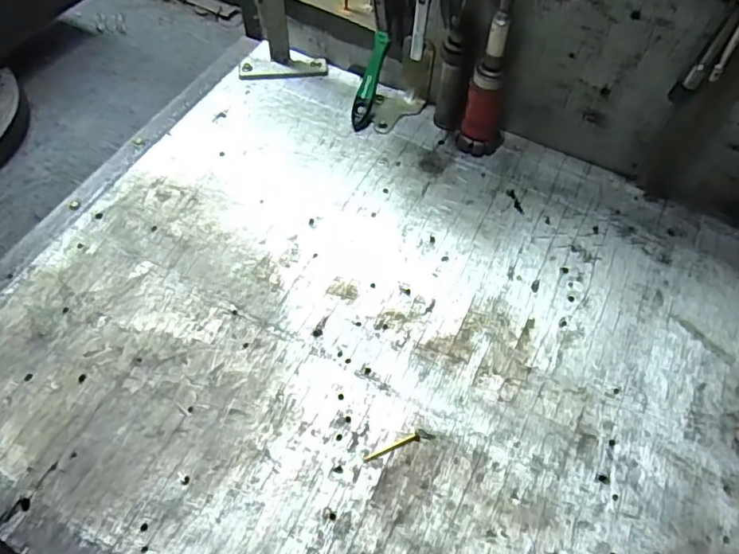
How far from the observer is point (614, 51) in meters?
0.507

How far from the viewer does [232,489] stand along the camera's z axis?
42.4 cm

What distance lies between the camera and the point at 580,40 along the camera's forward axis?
1.686ft

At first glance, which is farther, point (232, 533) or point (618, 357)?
point (618, 357)

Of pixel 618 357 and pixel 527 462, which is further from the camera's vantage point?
pixel 618 357

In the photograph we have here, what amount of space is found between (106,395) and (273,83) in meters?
0.404

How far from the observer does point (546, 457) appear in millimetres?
447

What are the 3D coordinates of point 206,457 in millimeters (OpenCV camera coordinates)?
(-129, 143, 436)

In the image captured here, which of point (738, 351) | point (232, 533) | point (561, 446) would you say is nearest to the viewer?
point (232, 533)

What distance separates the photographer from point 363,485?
0.430 metres

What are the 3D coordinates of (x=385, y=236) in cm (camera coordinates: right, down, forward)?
(1.6, -4.1, 55.5)

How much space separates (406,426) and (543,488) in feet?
0.384

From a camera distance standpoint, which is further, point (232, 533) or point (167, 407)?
point (167, 407)

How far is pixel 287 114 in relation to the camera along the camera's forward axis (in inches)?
25.33

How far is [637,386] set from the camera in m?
0.482

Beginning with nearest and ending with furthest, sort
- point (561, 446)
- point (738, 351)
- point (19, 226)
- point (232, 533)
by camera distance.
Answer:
point (232, 533) → point (561, 446) → point (738, 351) → point (19, 226)

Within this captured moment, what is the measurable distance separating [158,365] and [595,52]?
488 mm

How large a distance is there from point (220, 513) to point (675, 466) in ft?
1.194

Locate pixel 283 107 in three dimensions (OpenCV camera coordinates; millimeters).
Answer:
(-102, -201, 649)

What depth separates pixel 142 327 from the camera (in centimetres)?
49.3

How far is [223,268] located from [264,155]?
15.2 centimetres

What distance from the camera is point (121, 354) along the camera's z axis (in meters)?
0.476

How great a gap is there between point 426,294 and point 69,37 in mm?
618
